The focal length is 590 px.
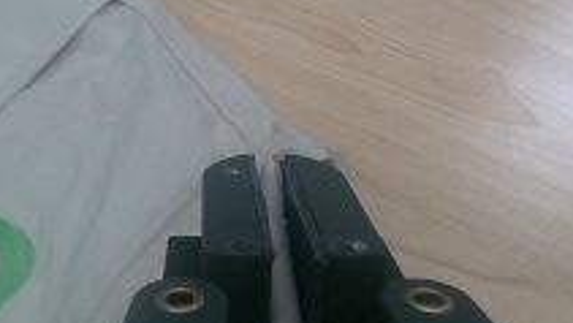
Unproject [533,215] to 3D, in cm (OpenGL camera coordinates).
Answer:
(7.6, -1.7, -19.2)

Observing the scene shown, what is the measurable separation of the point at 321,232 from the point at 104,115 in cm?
12.9

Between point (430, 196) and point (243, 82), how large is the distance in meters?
0.074

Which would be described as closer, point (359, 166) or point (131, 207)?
point (131, 207)

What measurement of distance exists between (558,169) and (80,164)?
155 mm

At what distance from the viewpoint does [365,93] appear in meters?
0.218

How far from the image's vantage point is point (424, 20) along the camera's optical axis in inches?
9.71

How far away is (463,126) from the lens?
0.699ft

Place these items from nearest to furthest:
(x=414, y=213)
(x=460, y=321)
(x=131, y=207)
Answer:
1. (x=460, y=321)
2. (x=131, y=207)
3. (x=414, y=213)

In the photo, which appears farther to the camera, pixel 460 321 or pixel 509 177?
pixel 509 177

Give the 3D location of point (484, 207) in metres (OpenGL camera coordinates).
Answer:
(0.061, -0.014, -0.192)

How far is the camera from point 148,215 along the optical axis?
166 millimetres

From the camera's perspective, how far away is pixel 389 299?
7.4cm

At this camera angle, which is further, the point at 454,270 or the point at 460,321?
the point at 454,270

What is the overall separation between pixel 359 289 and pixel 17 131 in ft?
0.490

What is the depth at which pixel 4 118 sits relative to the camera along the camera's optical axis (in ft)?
0.622

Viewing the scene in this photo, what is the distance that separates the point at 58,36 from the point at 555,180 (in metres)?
0.178

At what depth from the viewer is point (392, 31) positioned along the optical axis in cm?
24.1

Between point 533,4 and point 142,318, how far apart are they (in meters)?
0.241

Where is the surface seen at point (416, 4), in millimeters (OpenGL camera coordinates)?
(53, 65, -253)

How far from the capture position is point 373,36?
0.238m

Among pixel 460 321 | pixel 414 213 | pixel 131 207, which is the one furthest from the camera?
pixel 414 213

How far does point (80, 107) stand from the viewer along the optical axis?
19.4cm
